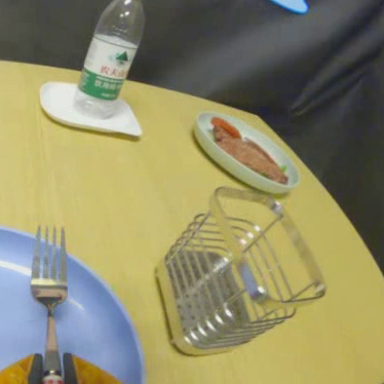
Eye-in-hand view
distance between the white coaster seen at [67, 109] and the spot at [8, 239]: 30.3 centimetres.
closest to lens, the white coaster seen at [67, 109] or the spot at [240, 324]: The spot at [240, 324].
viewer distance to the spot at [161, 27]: 64.1 centimetres.
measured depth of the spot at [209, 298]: 21.4 centimetres.
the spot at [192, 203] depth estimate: 40.8 centimetres.
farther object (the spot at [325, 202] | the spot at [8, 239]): The spot at [325, 202].
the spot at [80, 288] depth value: 21.1 centimetres.
